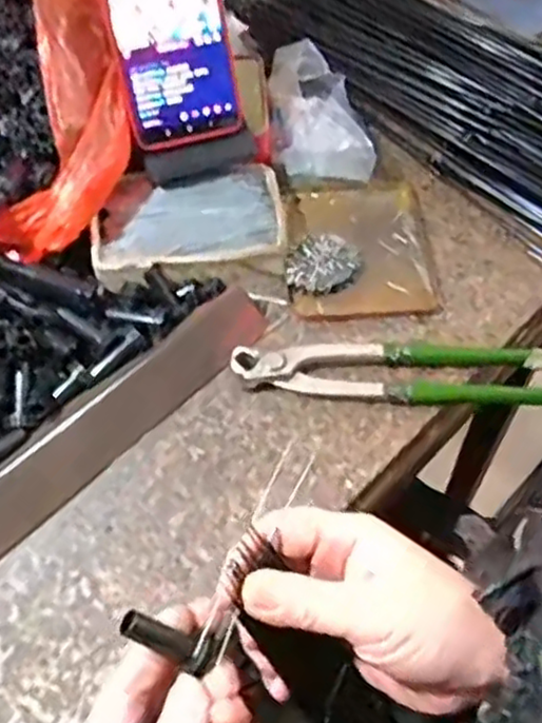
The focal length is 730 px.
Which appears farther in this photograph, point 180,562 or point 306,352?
point 306,352

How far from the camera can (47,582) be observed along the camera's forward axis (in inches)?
15.59

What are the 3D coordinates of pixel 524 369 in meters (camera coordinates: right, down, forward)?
(0.160, 0.004, 0.464)

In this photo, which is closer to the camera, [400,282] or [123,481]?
[123,481]

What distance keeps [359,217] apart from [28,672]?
13.83 inches

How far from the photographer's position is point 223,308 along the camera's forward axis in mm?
476

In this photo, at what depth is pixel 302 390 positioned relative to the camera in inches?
17.83

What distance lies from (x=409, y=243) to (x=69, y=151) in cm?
24.4

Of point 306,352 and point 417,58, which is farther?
point 417,58

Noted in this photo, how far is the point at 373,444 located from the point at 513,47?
334mm

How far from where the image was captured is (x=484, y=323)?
0.48 m

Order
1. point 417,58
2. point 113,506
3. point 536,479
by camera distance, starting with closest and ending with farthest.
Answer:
1. point 113,506
2. point 417,58
3. point 536,479

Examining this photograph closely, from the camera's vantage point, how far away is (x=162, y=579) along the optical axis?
0.40 metres

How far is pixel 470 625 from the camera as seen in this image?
30.2cm

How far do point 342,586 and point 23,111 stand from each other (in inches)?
13.87

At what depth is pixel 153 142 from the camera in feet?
1.59

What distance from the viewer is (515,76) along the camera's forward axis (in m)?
0.54

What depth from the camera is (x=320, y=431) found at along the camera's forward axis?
0.44 m

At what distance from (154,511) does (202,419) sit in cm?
6.1

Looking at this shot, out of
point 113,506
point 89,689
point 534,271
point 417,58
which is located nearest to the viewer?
point 89,689

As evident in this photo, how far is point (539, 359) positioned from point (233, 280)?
0.20 meters

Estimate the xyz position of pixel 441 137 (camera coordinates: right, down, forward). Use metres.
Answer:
(0.132, -0.173, 0.550)

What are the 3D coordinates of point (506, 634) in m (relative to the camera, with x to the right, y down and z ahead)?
(0.092, 0.106, 0.301)
